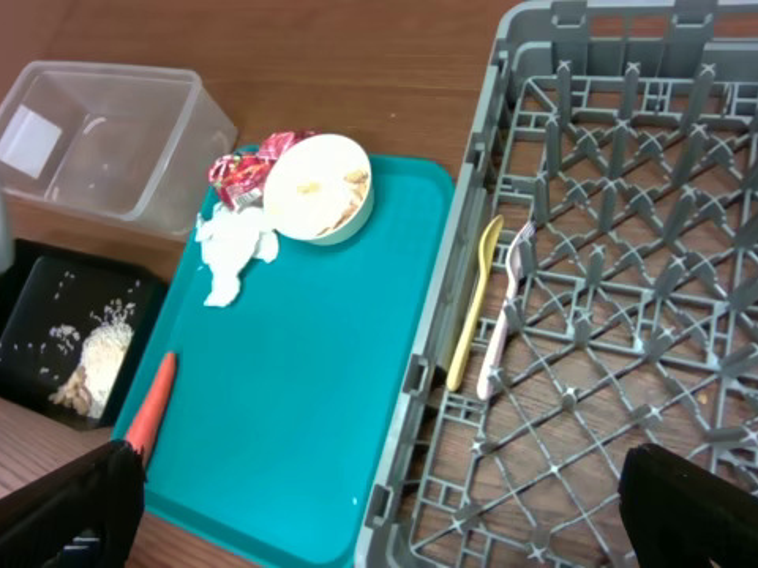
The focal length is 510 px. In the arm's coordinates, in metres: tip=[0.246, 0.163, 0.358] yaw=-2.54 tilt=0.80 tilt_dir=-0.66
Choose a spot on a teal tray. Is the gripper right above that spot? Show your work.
Teal tray: pixel (296, 355)
Where the gripper would land: (515, 459)
Offset right in the picture ≈ -0.209 m
Offset up in the picture ≈ 0.097 m
Picture right, in the arm's axes = (cos(yaw), sin(yaw)) = (cos(-2.54), sin(-2.54)) = (-0.824, -0.566)
Picture up, in the arm's axes = (-sin(yaw), cos(yaw)) = (0.566, -0.824)
Move = offset right · picture right + offset up · picture up = -0.209 · (-0.824, -0.566) + 0.097 · (0.566, -0.824) = (0.227, 0.038) m
Target = tip + move = (0.246, 0.163) + (0.227, 0.038) = (0.473, 0.201) m
Distance to move = √(0.227² + 0.038²) = 0.230 m
Lined up (within 0.02 m)? 0.230 ≥ 0.02, so no
